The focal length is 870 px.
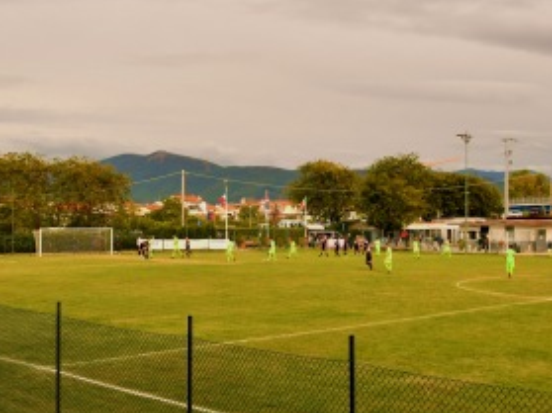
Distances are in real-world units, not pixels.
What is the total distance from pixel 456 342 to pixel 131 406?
35.3 ft

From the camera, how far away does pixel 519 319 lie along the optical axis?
2892 cm

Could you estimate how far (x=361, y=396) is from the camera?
1623cm

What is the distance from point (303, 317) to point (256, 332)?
13.9 ft

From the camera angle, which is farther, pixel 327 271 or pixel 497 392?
pixel 327 271

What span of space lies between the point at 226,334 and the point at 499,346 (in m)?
7.43

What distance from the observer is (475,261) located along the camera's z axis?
66.1 meters

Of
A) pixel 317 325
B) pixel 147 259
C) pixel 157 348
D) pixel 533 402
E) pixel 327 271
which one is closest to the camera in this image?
pixel 533 402

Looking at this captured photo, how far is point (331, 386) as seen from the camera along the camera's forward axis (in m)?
17.7

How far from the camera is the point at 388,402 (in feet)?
52.6

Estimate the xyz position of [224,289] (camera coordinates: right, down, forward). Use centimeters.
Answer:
(-242, 387, 4076)

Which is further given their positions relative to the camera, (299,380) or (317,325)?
(317,325)

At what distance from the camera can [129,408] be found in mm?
15477

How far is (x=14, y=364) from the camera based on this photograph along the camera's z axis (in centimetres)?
1977

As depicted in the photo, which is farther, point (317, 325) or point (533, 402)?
point (317, 325)

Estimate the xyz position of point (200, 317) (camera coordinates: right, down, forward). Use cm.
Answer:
(-254, 372, 2936)

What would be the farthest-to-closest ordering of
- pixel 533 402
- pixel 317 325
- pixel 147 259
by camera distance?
pixel 147 259 > pixel 317 325 > pixel 533 402

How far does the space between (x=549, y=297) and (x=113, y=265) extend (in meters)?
33.3

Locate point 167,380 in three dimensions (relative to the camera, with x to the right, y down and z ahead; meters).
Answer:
(-2.23, 3.55, 17.85)

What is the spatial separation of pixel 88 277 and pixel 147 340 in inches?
1051

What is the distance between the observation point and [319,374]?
1928 cm

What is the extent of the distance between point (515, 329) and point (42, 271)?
117ft

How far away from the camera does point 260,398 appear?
53.9ft
